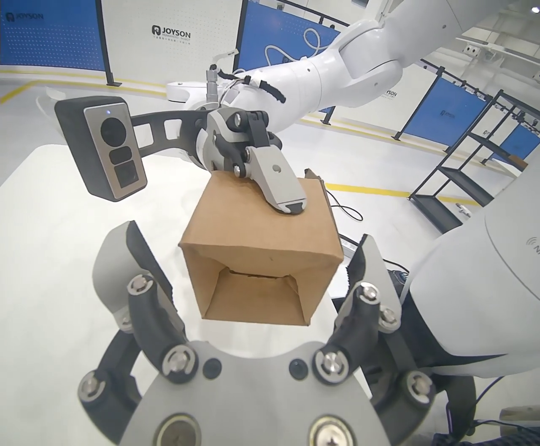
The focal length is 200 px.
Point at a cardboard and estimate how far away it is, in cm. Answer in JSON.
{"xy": [257, 264], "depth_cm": 11.1}
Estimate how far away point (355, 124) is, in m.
3.193
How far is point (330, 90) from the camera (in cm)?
27.4
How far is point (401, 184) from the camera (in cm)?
218.5
